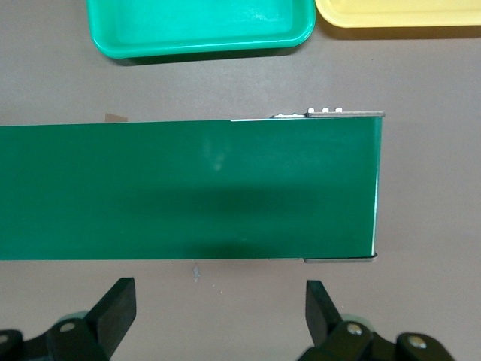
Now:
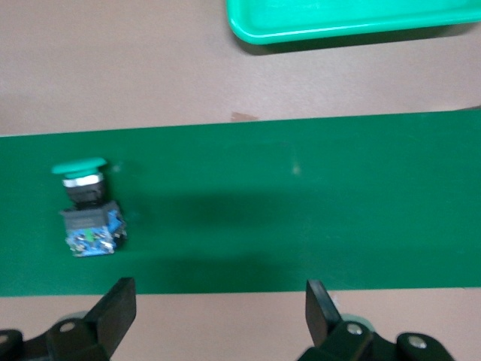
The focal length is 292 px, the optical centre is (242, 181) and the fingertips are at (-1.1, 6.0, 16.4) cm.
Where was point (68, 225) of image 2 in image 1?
out of view
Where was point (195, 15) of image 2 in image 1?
[71, 30]
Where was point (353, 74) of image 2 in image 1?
[204, 84]
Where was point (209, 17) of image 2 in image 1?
[83, 33]
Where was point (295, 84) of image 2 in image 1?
[157, 91]
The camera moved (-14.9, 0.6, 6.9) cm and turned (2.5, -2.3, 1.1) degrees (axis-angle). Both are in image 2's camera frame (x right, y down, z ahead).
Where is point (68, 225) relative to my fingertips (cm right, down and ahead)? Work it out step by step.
In image 1: out of view, so can't triangulate
Estimated depth ~ 24.1 cm
Right of the camera = (x - centre x) * depth / focal length = (68 - 242) * 24.1 / 292 = -14.4 cm
Down from the camera = (y - centre y) * depth / focal length = (225 - 181) * 24.1 / 292 = 3.6 cm
Offset = (right, down, depth) - fingertips = (-14.4, 3.6, 24.1) - (-1.1, 6.0, 16.4) = (-13.3, -2.4, 7.7) cm
Between the fingers? no
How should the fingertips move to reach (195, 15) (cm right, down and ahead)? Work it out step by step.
In image 1: (71, 30)
Lens distortion: small
Corrected for the turn = (71, 30) rotated by (-2.5, 2.3, -1.1) degrees = (87, 52)
Parallax in x = 87 - 195 = -108 px
Pixels from centre = 87 - 242 = -155 px
Depth = (focal length * move right - pixels from centre * move ahead) / parallax = (292 * (-14.9) - (-155) * 6.9) / (-108) = (-4350.8 - (-1069.5)) / (-108) = -3281.3 / (-108) = 30.4 cm
Right of the camera ~ -4.9 cm
Down from the camera ~ -17.5 cm
Offset = (right, down, depth) - fingertips = (-4.9, -17.5, 30.4) - (-1.1, 6.0, 16.4) = (-3.8, -23.5, 14.0) cm
Between the fingers? no
